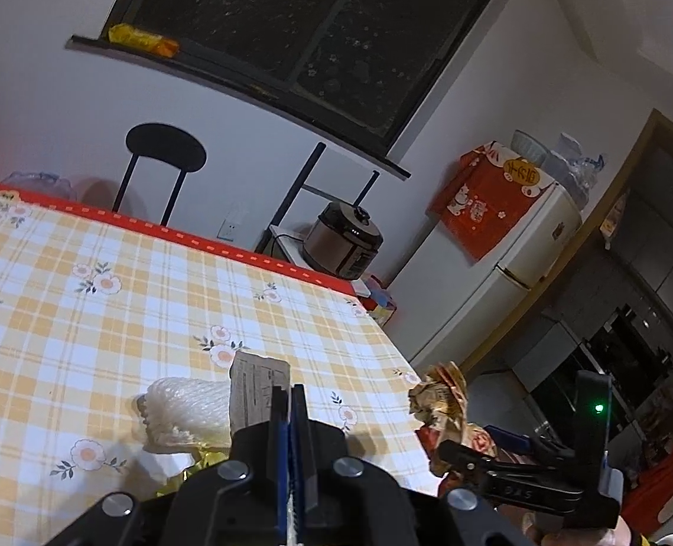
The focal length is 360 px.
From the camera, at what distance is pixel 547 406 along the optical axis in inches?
111.17

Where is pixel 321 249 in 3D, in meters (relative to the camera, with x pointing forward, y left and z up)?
(1.416, 0.056, 0.092)

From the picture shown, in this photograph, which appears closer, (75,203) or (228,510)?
(228,510)

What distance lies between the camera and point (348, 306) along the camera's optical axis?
2.265ft

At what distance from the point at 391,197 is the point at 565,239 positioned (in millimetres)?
977

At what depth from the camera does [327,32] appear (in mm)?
1272

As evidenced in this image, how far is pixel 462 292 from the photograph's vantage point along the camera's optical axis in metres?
1.702

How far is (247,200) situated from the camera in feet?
4.860

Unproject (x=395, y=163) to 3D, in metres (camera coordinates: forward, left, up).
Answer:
(1.749, -0.302, 0.543)

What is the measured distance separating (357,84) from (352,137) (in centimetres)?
25.5

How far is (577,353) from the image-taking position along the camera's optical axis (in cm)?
271.8

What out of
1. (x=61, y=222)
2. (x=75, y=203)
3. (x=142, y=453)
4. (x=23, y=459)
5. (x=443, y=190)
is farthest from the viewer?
(x=443, y=190)

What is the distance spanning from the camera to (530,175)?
1.516 m

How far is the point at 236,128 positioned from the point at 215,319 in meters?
1.022

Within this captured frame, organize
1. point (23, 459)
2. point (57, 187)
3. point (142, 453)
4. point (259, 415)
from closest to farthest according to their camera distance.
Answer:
point (259, 415)
point (23, 459)
point (142, 453)
point (57, 187)

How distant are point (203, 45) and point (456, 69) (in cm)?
116.3

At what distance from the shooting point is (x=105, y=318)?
339 mm

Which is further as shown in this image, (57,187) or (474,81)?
(474,81)

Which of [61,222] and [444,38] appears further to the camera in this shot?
[444,38]

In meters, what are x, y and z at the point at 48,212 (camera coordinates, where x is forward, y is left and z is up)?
(0.403, 0.411, 0.101)

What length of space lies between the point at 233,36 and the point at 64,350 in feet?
4.173

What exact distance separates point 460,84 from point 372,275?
1199 millimetres

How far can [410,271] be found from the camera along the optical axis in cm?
197.6
